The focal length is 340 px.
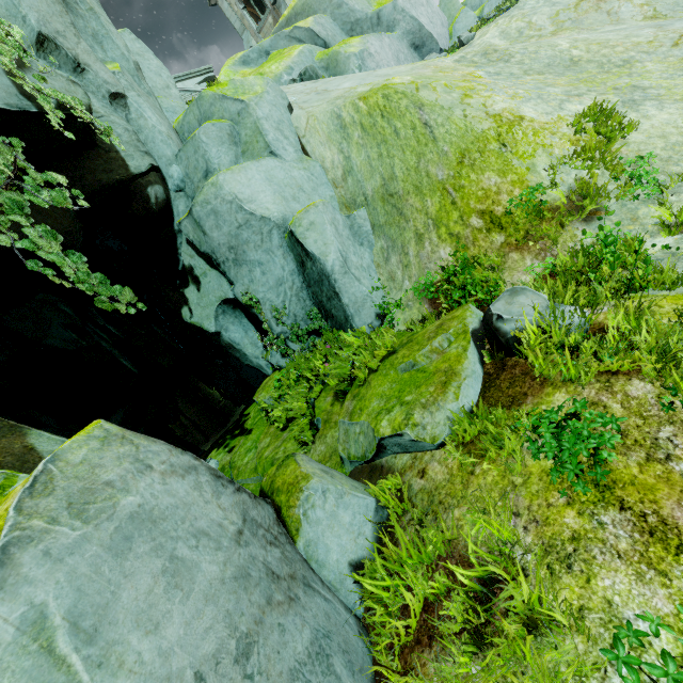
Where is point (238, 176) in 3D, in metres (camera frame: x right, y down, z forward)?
(-2.12, -3.40, 7.04)

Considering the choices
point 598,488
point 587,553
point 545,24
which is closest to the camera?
point 587,553

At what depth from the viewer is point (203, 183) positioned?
764 centimetres

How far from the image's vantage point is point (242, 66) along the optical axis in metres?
17.9

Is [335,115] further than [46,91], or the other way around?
[335,115]

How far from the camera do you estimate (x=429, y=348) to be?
454cm

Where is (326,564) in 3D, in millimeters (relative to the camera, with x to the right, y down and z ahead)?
(-132, 1895, 2908)

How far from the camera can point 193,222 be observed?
7.53 m

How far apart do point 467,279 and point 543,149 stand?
9.35 feet

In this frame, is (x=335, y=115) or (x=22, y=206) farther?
(x=335, y=115)

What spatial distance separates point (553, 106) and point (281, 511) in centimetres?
818

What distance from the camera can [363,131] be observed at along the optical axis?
24.0 ft

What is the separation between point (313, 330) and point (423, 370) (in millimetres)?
4516

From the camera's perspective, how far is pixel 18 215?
12.1ft

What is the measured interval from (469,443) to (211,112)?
28.7 feet

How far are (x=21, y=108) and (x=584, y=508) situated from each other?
7656 mm

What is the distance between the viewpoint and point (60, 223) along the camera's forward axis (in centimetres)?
548

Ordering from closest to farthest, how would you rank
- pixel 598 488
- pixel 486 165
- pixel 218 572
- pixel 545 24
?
pixel 218 572 → pixel 598 488 → pixel 486 165 → pixel 545 24

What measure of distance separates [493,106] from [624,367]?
611 centimetres

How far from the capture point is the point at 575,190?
561cm

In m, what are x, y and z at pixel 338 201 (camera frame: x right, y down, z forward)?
(-0.06, -3.26, 7.93)

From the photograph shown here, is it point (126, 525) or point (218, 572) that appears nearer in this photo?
point (126, 525)

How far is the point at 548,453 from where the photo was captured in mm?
2623
